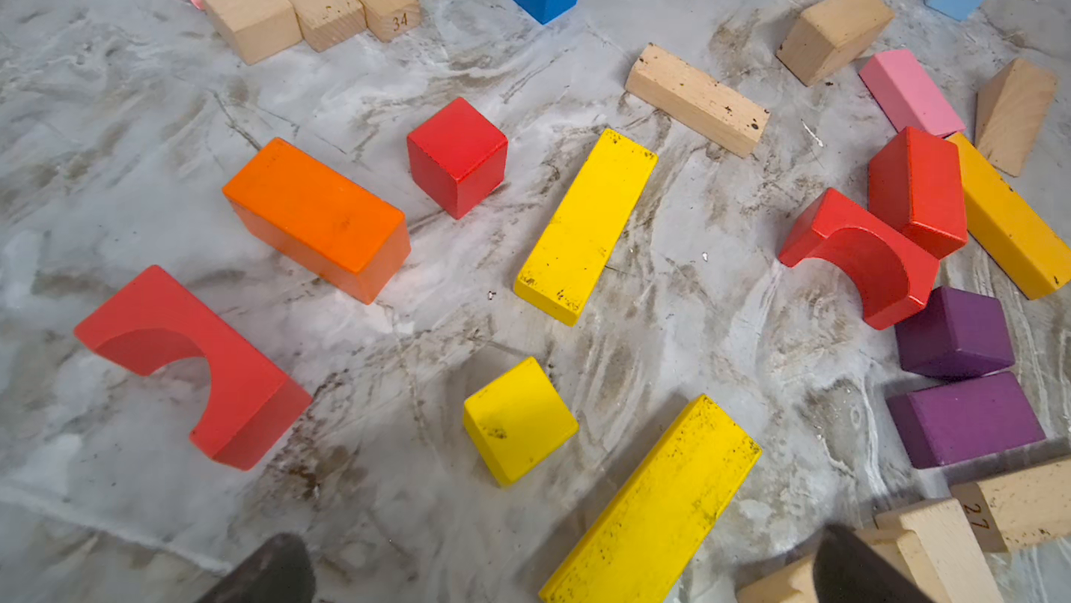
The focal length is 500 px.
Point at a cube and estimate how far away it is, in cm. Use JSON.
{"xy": [954, 332], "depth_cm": 20.8}
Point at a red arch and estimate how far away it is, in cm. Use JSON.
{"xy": [856, 262], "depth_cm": 23.7}
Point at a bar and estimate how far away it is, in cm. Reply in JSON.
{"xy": [965, 419], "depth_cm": 20.9}
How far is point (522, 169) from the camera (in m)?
0.237
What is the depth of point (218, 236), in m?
0.197
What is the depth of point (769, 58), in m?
0.303
